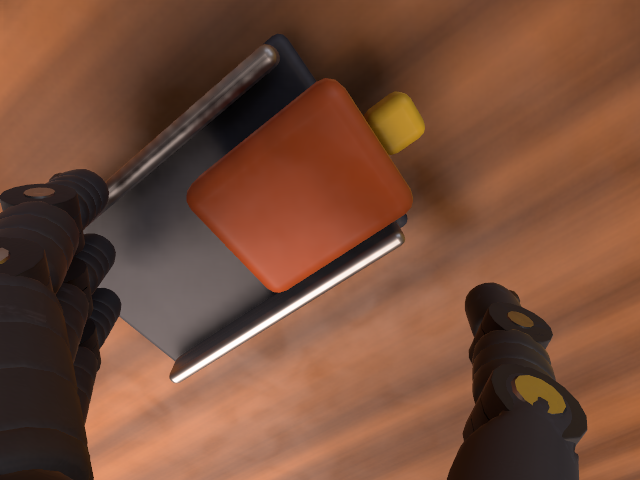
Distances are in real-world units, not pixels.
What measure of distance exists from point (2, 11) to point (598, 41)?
0.211 m

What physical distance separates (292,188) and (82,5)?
0.323 ft

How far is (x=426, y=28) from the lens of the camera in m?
0.129

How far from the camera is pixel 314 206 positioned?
114mm

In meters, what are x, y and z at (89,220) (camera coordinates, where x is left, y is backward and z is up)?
(0.069, -0.107, 0.006)

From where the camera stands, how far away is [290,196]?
4.43 inches

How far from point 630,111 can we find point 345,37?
0.383 ft

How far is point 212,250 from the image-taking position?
0.517 ft

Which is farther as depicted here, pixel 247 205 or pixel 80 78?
pixel 80 78

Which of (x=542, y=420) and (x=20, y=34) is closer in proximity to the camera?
(x=542, y=420)

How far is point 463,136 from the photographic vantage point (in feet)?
0.478

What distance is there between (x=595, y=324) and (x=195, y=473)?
0.260 meters

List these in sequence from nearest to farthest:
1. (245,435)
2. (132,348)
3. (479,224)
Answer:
(479,224) → (132,348) → (245,435)

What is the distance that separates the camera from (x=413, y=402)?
0.214 meters

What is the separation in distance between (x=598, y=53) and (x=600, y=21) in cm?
1.1

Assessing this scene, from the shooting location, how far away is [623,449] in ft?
0.780

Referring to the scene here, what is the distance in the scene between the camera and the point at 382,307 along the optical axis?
0.183m

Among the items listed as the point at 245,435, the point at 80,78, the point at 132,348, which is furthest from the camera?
the point at 245,435

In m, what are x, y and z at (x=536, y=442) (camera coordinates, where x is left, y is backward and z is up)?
(-0.044, -0.073, -0.041)

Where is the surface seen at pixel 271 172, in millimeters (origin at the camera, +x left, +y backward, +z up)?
(15, -109, 20)

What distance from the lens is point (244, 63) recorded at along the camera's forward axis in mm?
113

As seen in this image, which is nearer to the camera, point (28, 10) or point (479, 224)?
point (28, 10)

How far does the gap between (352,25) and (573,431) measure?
13.5cm
